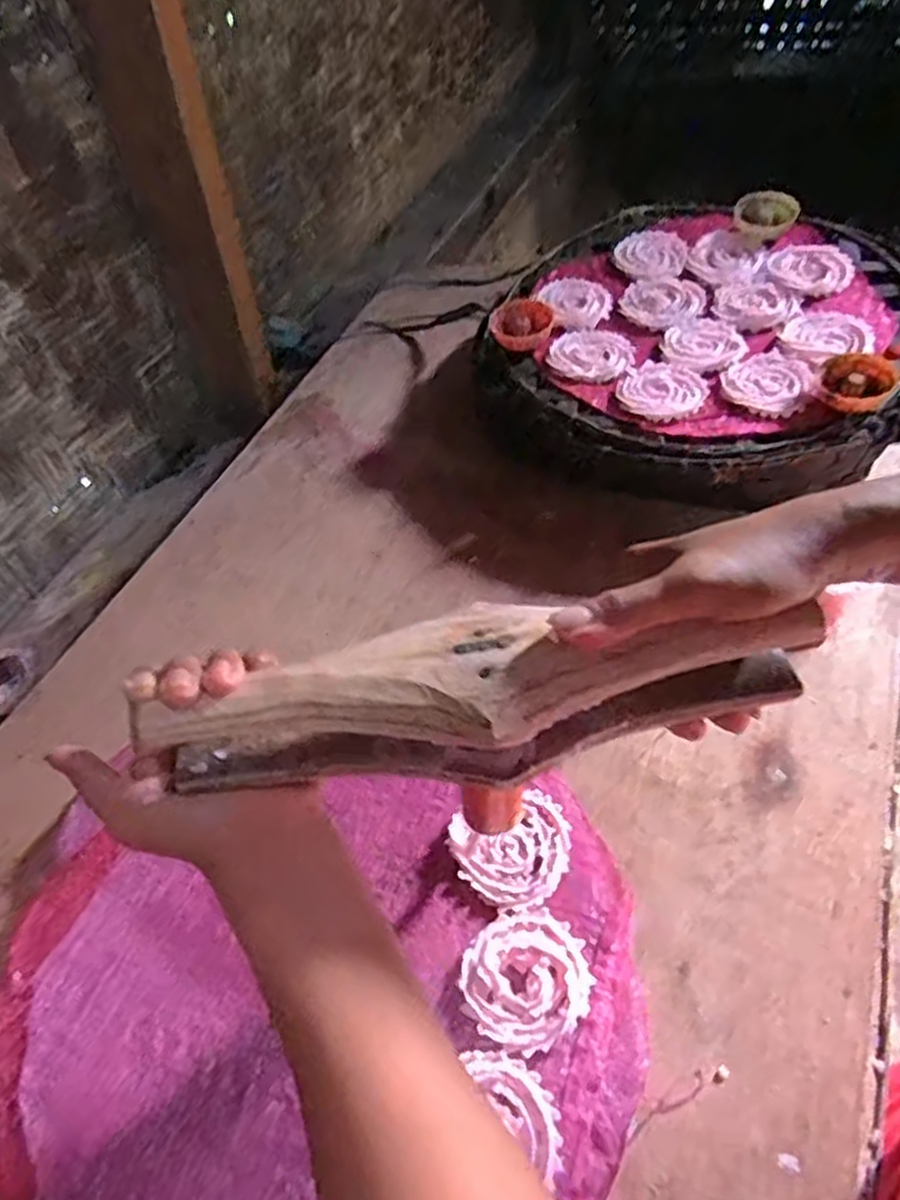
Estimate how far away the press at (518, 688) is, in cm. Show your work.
Endpoints: (130, 706), (800, 688)
Physical span ≈ 29.9 cm
Span in pixels = √((800 − 130)² + (706 − 688)²) = 670 px
Focal length ≈ 750 px
Depth = focal length × physical span / span in pixels = 750 × 29.9 / 670 = 33.5 cm
